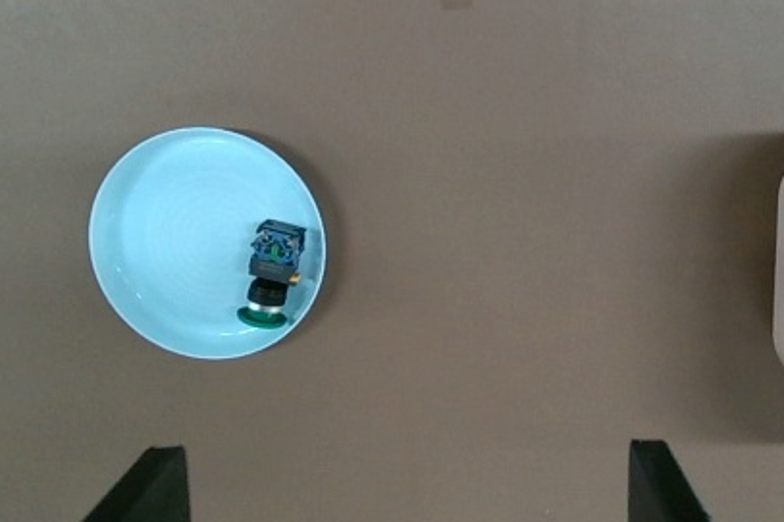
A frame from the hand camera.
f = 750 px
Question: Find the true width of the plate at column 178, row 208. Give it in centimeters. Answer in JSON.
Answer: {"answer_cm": 18.2}

